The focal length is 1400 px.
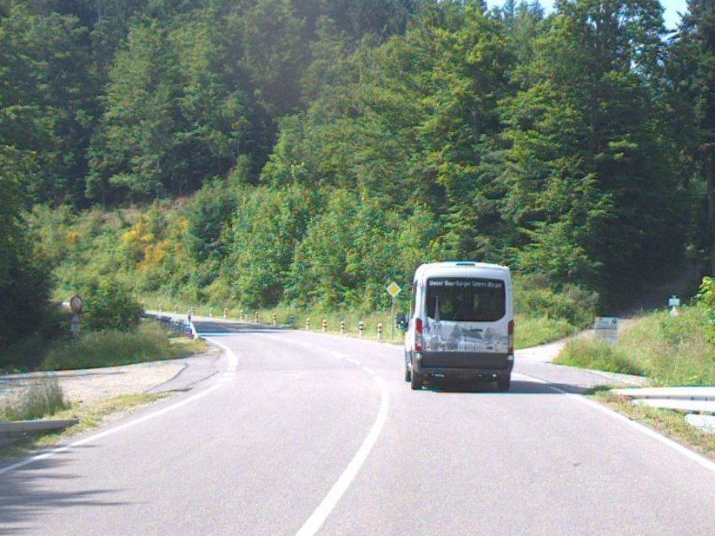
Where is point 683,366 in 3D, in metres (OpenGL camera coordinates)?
(6.47, -1.85, -27.42)

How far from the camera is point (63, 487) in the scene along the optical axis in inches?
518

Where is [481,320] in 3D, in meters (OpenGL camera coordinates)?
(2.38, -0.95, -26.92)

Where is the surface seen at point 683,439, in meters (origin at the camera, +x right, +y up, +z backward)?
(3.98, -2.00, -16.85)

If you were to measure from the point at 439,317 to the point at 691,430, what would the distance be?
32.2ft

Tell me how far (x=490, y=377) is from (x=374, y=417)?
23.4 feet

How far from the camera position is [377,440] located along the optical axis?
16907mm

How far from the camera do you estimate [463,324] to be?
26.9 m

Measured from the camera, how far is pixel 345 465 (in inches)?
557

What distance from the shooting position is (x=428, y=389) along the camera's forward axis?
27.8m

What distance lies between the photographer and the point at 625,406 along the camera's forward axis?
75.4 feet

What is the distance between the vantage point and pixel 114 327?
211 feet

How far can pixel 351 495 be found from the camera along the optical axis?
468 inches

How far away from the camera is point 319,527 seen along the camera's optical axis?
33.2 ft
